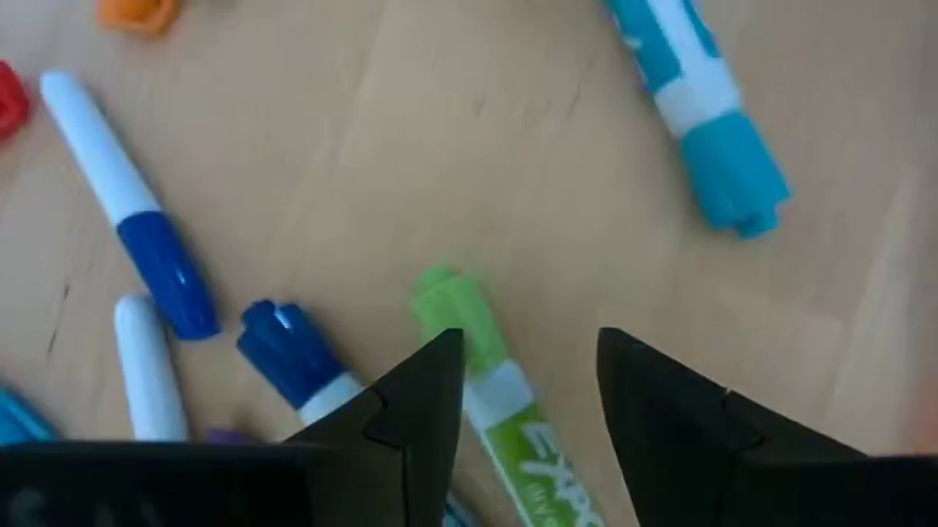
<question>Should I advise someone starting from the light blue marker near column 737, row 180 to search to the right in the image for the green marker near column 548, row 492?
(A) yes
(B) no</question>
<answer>B</answer>
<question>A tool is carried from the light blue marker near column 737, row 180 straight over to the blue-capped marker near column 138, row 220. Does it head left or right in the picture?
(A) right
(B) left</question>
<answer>B</answer>
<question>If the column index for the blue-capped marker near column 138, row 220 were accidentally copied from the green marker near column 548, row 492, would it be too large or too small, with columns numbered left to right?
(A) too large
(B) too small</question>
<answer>A</answer>
